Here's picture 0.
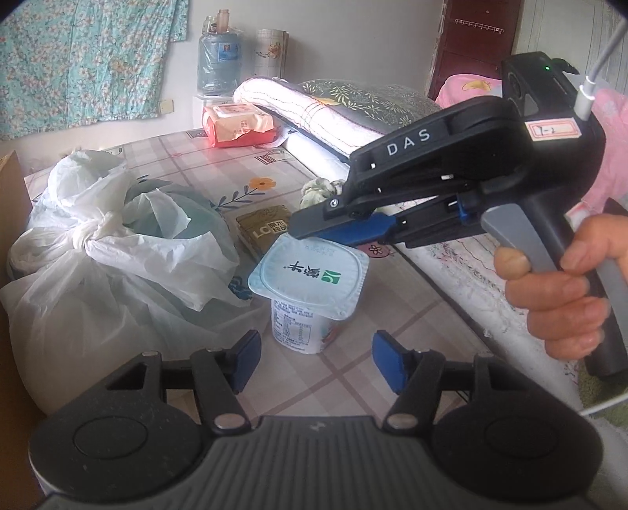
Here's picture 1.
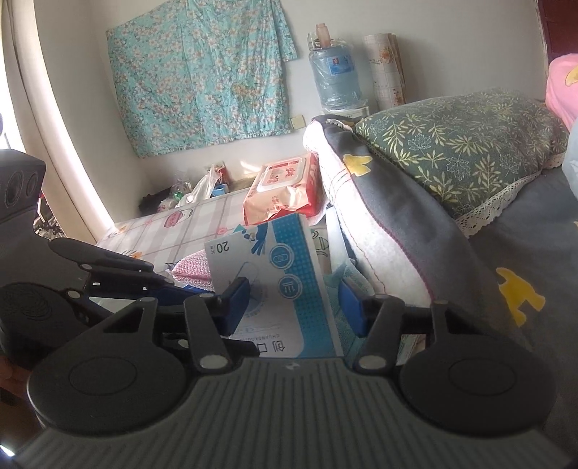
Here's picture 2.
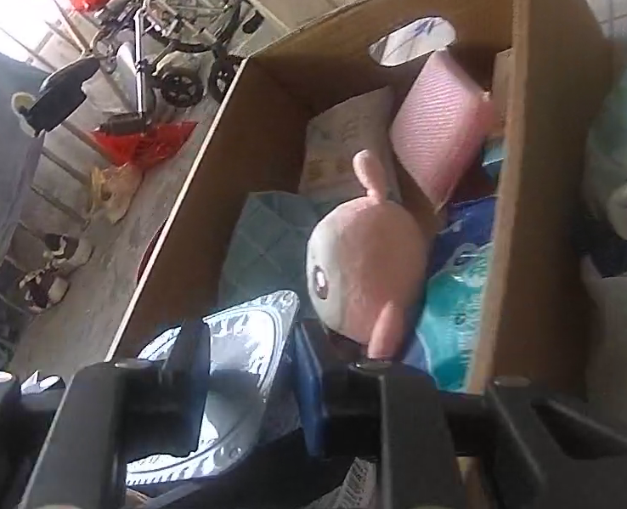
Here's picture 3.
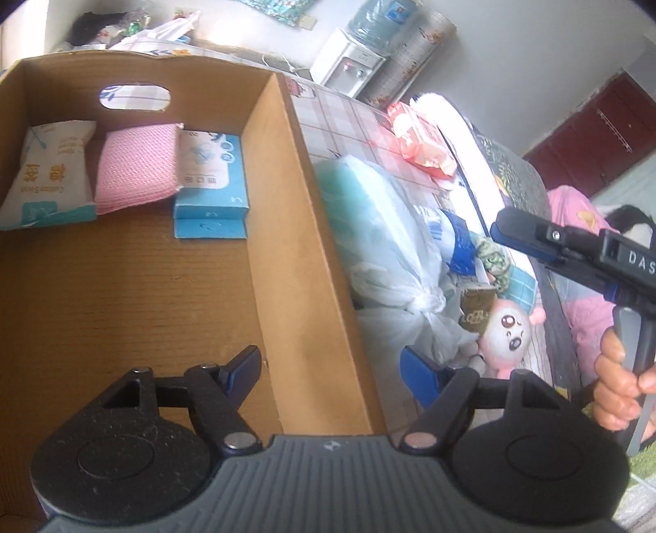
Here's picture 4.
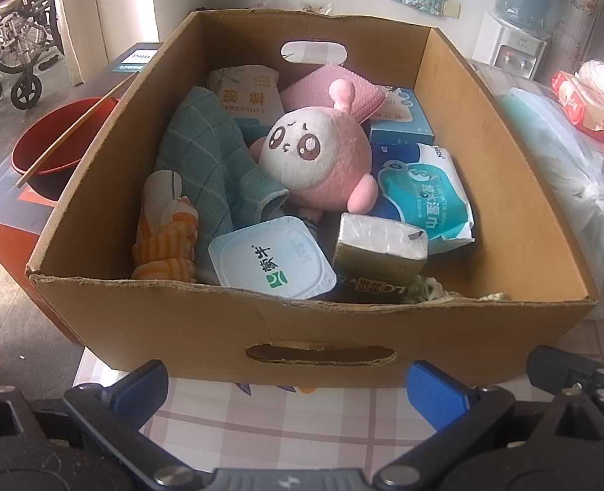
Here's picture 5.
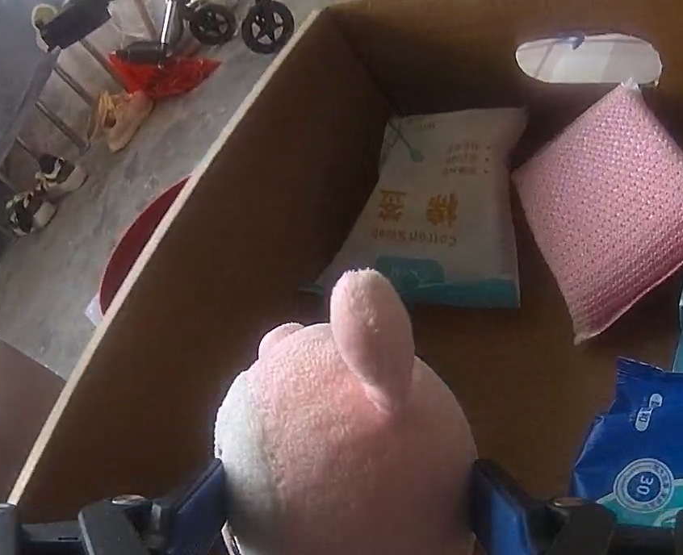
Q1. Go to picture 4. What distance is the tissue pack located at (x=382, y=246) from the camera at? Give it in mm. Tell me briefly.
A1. About 223mm.

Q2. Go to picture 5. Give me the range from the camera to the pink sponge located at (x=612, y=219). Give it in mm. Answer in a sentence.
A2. It's about 266mm away.

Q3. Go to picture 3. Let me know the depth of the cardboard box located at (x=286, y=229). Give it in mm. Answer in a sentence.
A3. Its depth is about 214mm.

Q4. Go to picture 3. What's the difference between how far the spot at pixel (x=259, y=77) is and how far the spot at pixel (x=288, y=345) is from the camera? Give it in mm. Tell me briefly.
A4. Something like 44mm.

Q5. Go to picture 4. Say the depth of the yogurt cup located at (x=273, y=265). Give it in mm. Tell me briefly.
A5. Somewhere near 226mm.

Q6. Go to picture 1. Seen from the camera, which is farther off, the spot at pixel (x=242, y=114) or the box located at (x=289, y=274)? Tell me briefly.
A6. The spot at pixel (x=242, y=114), by depth.

